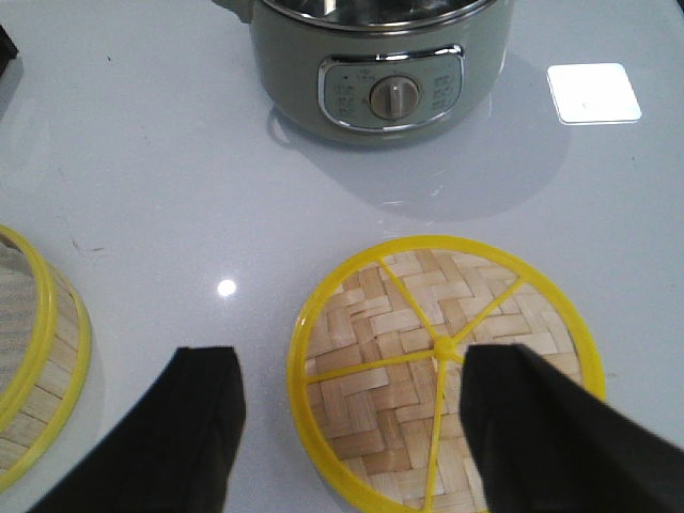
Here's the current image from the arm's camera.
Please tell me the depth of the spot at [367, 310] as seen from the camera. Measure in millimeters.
391
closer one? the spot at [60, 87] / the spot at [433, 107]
spot at [433, 107]
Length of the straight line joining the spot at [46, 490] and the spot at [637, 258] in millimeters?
479
